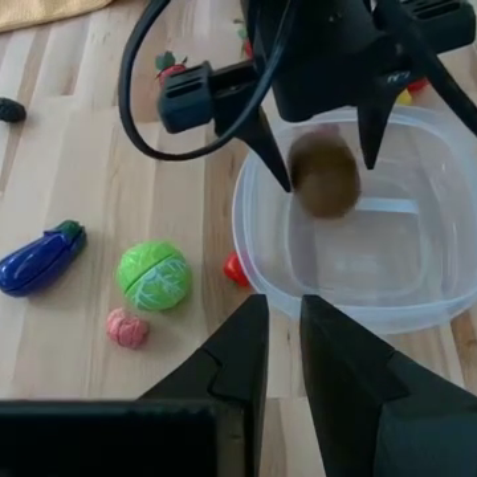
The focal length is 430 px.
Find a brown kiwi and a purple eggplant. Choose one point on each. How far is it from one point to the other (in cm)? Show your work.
Brown kiwi: pixel (321, 159), depth ≈ 30.1 cm
Purple eggplant: pixel (32, 266), depth ≈ 31.2 cm
Gap in the image plane ≈ 22.3 cm
Depth gap = 31.2 − 30.1 = 1.1 cm
Straight-line distance = √(gap in the image plane² + depth gap²) = √(22.3² + 1.1²) = 22.3 cm
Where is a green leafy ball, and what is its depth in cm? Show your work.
Location: (153, 270)
Edges: (128, 250), (178, 301)
Span in pixels = √((178 − 128)² + (301 − 250)²) = 71 px
Physical span ≈ 5.0 cm
Depth = focal length × physical span ÷ span in pixels = 430 × 5.0 ÷ 71 = 30.3 cm
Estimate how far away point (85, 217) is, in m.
0.354
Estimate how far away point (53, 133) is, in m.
0.398
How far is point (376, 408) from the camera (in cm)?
6.1
